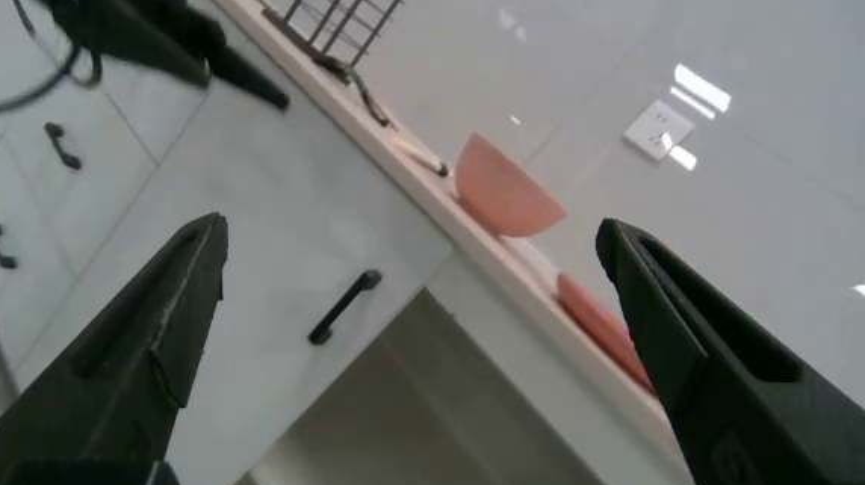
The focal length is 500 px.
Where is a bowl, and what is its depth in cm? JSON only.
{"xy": [504, 198], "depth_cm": 51.8}
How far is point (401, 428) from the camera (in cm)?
86.1
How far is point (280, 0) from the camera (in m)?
1.353
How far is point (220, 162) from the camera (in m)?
0.606
